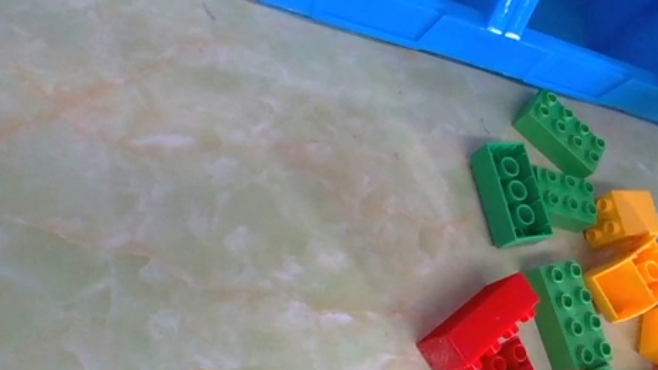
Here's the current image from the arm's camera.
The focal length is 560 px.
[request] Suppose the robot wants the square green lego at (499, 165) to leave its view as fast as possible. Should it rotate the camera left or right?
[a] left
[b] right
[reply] [a] left
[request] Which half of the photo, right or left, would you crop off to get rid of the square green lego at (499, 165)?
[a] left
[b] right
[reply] [b] right
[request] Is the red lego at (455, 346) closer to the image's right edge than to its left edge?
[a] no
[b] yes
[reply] [b] yes
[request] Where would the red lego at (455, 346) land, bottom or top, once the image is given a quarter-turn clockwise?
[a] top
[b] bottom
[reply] [b] bottom
